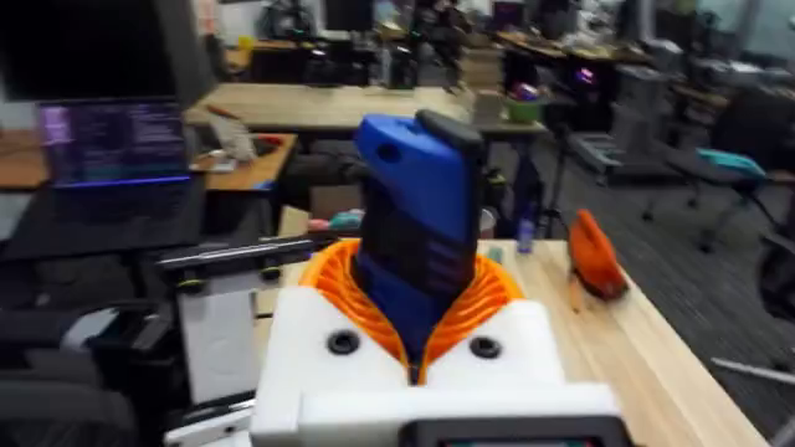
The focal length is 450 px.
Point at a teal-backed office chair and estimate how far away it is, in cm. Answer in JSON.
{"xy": [733, 168], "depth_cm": 216.2}
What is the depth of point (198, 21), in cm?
278.3
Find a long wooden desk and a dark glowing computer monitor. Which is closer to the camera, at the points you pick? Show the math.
Long wooden desk: at (336, 111), depth ≈ 237.6 cm
Dark glowing computer monitor: at (118, 142), depth ≈ 107.9 cm
Comparison: 107.9 < 237.6
Answer: dark glowing computer monitor
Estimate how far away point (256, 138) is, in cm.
185.0
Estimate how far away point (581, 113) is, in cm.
404.3
